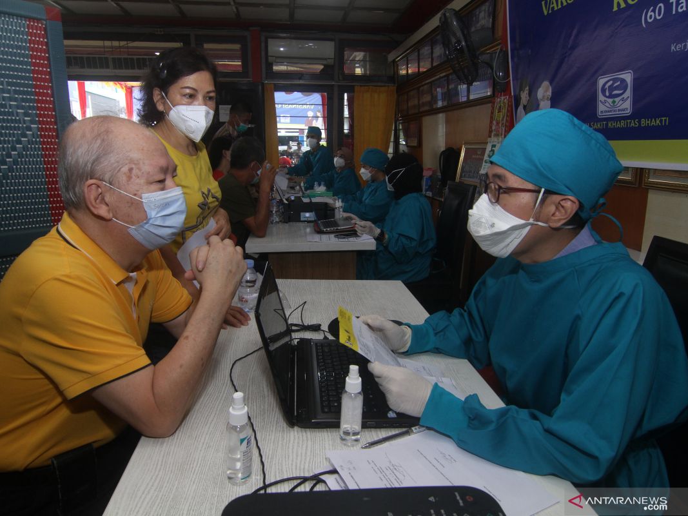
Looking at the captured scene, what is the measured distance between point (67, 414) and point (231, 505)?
52cm

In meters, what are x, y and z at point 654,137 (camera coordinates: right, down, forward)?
(1.22, -0.47, 1.76)

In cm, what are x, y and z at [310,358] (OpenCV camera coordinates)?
(-9, 26, 115)

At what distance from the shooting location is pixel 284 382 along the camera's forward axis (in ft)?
3.11

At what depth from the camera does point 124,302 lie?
1.04 meters

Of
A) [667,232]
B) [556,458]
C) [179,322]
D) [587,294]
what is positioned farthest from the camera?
[667,232]

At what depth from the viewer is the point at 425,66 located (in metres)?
5.37

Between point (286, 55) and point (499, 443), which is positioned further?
point (286, 55)

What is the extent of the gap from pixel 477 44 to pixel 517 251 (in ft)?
8.95

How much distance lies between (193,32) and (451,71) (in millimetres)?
3770

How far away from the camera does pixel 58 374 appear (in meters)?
0.85

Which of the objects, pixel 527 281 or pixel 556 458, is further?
pixel 527 281

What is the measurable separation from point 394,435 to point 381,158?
3390mm

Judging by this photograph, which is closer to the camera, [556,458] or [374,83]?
[556,458]

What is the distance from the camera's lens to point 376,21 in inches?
239

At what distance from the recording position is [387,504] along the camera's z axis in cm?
66

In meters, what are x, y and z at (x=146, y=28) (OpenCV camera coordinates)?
(-2.69, -3.12, 5.94)

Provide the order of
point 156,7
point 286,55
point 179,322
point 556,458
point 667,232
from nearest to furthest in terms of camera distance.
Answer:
point 556,458
point 179,322
point 667,232
point 156,7
point 286,55

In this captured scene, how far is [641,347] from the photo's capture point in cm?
83

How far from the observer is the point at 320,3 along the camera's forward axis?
537cm

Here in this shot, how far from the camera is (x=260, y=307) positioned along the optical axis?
0.95m

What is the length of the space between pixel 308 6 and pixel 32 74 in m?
4.92

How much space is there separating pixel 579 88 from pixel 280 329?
191 centimetres
